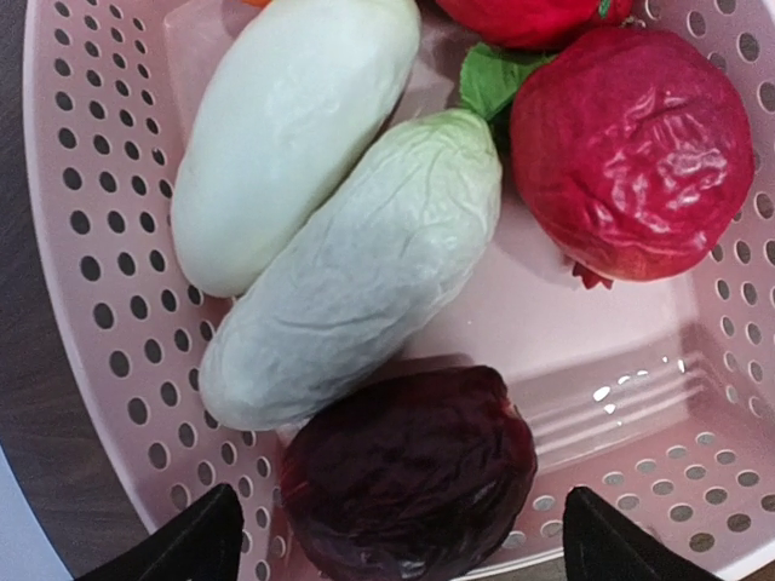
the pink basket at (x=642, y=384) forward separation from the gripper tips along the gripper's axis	2 inches
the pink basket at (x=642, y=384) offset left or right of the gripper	right: 4 inches
